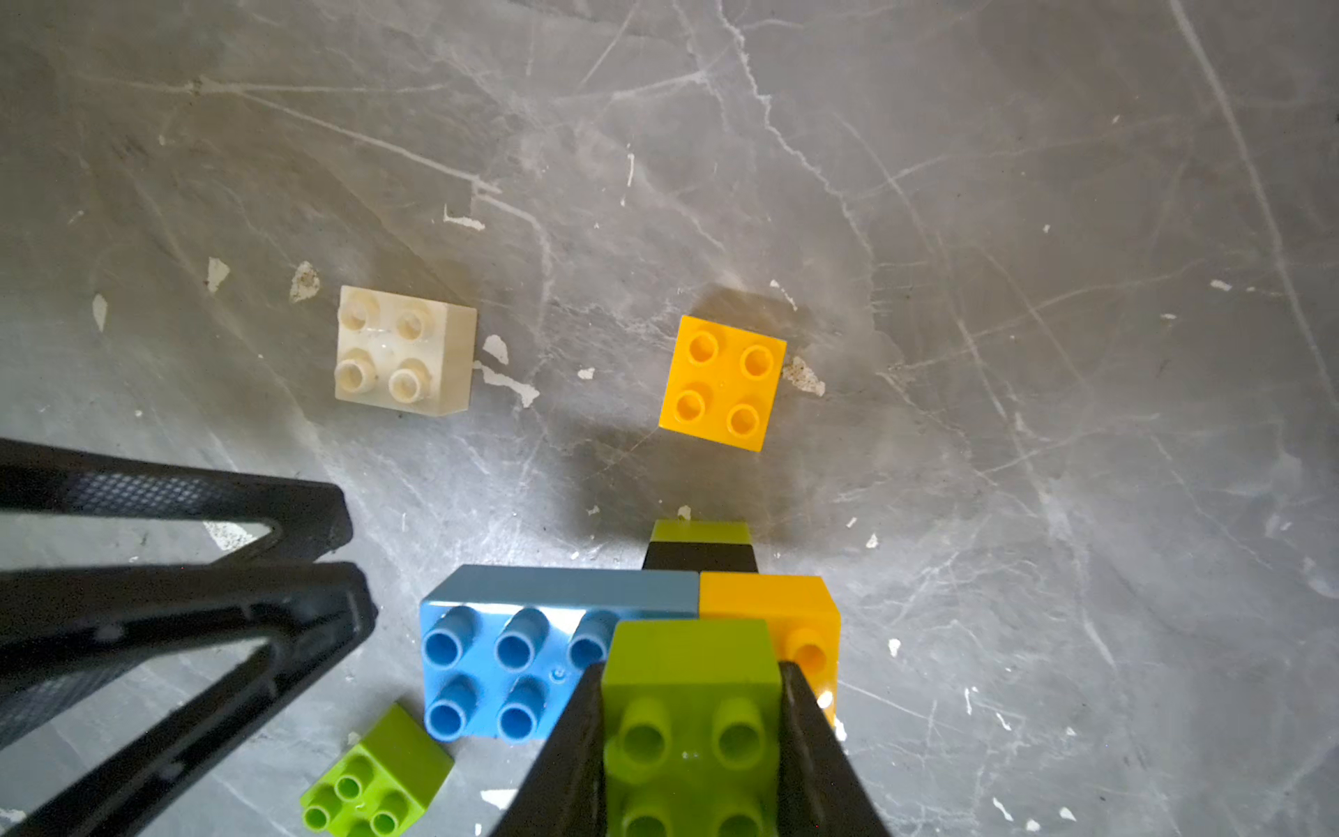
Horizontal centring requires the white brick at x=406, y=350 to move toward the right.
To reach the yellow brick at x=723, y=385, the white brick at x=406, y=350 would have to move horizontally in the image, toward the right.
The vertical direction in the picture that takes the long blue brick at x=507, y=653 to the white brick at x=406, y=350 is up.
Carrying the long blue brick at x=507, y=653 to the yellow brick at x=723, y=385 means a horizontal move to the right in the frame.
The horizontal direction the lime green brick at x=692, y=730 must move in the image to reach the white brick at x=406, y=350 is left.
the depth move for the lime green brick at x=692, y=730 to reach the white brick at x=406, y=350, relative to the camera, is farther
